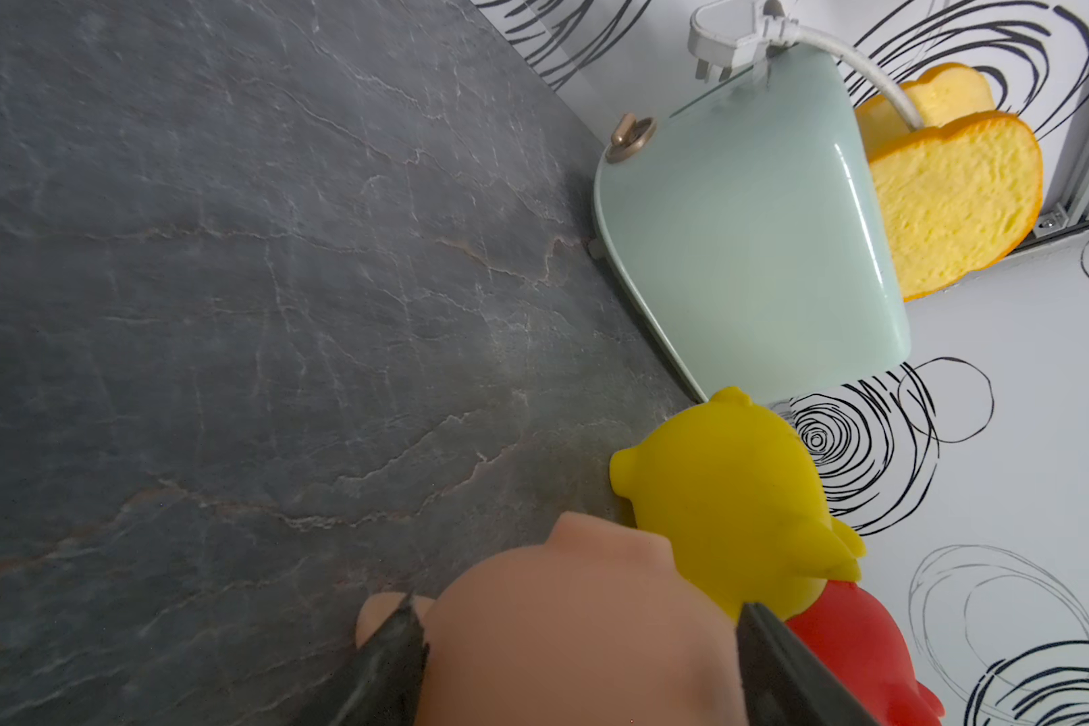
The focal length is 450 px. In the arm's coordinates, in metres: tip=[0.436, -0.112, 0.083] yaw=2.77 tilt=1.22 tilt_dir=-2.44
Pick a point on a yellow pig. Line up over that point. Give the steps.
Yellow pig: pixel (726, 501)
Where the gripper would land: (569, 620)
Gap right in the picture ≈ 0.134 m
Gap up in the picture ≈ 0.049 m
Picture right, in the arm's axes = (cos(yaw), sin(yaw)) = (cos(2.77), sin(2.77)) = (-0.932, 0.363)
Picture up, in the arm's axes = (-sin(yaw), cos(yaw)) = (-0.363, -0.932)
Move = gap right · picture right + gap up · picture up = 0.134 · (-0.932, 0.363) + 0.049 · (-0.363, -0.932) = (-0.143, 0.003) m
Target = tip + move = (0.436, -0.112) + (-0.143, 0.003) = (0.293, -0.109) m
Length of the move = √((-0.143)² + 0.003²) = 0.143 m
Lined up to begin with (within 0.02 m)? 0.143 ≥ 0.02, so no
